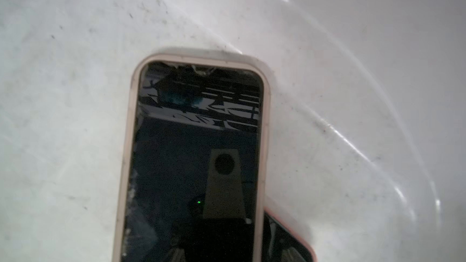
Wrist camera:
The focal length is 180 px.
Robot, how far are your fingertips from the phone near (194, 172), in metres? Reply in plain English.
From the end effector fingertips to the phone near (194, 172) it is 0.050 meters.
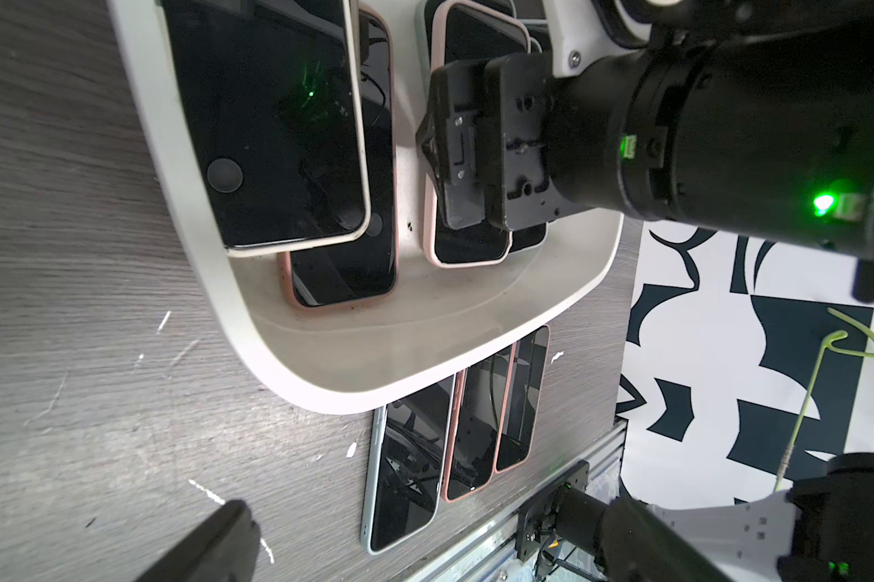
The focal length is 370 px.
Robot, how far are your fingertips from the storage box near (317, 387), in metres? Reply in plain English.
From the end effector fingertips to the storage box near (317, 387) it is 0.059 meters.
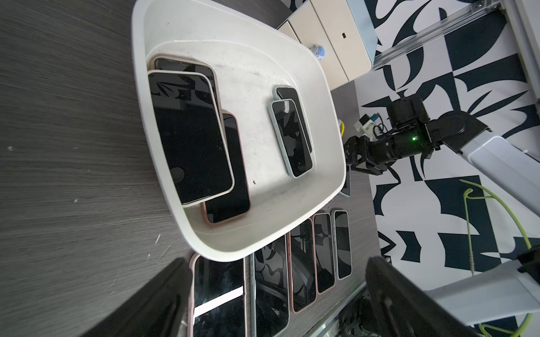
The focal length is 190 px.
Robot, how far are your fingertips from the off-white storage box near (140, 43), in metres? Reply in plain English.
From the end effector fingertips to the off-white storage box near (140, 43) it is 0.200 meters.
